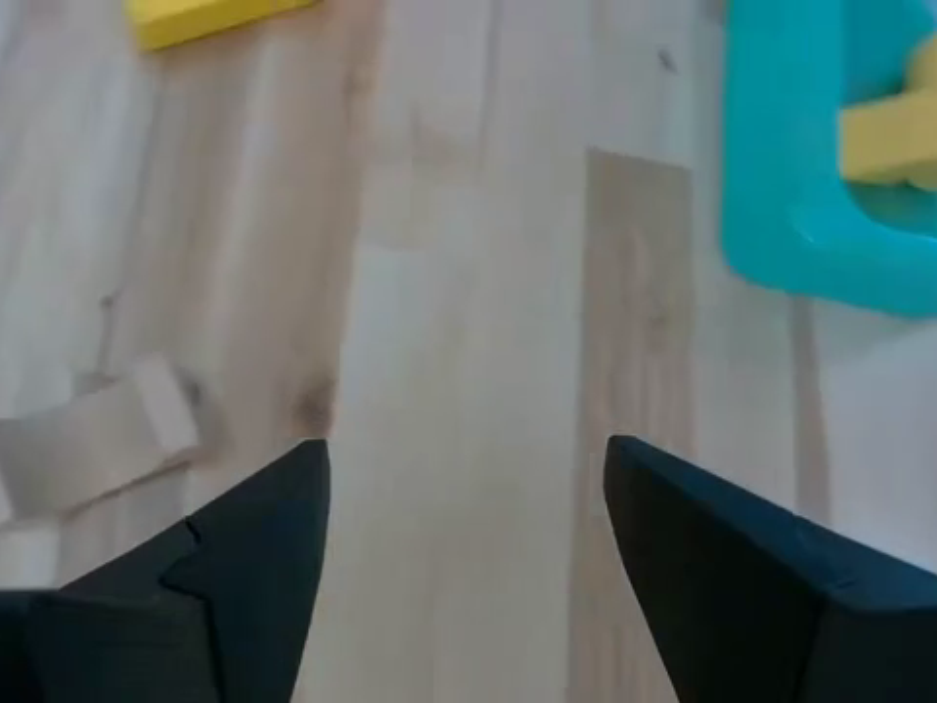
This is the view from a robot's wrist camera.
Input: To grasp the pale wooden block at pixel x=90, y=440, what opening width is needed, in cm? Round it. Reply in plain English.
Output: The pale wooden block at pixel x=90, y=440 has a width of 3 centimetres.
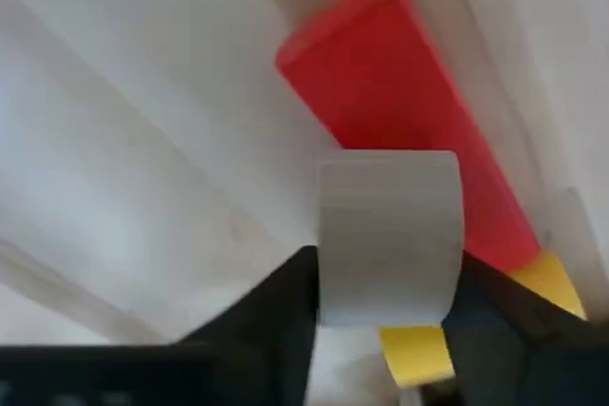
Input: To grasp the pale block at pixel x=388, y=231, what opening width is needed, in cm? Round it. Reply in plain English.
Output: The pale block at pixel x=388, y=231 has a width of 3 centimetres.
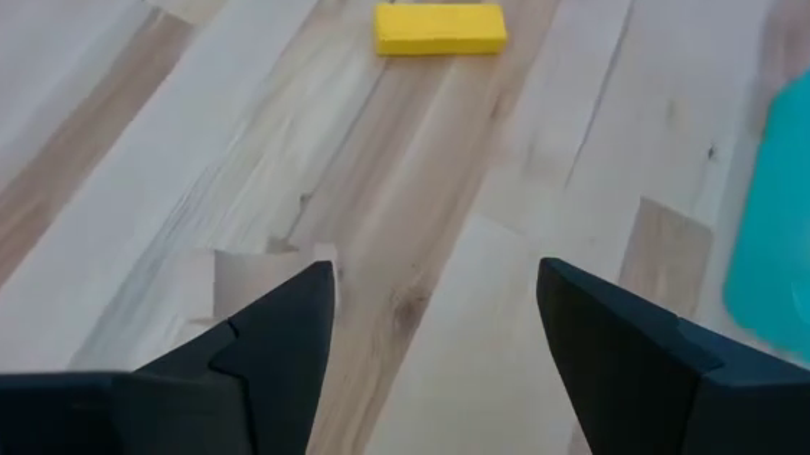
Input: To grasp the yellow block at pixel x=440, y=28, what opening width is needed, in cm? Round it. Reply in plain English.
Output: The yellow block at pixel x=440, y=28 has a width of 3 centimetres.
